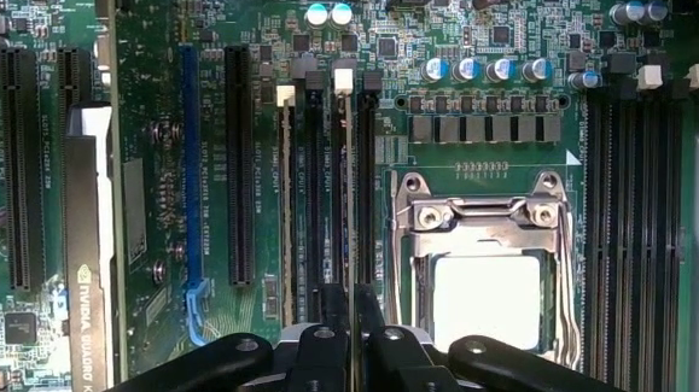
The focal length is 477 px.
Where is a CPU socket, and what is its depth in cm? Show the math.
Pixel: (482, 281)
Edge pixels: (392, 271), (573, 268)
Size in the image = √((573 - 392)² + (271 - 268)²) = 181 px
Real size ≈ 7.4 cm
Depth = focal length · real size / size in the image = 477 · 7.4 / 181 = 19.5 cm
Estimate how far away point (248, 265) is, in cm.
18.5
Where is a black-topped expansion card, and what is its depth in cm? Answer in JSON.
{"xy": [89, 257], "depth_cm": 11.5}
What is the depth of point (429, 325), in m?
0.185
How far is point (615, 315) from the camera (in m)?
0.194
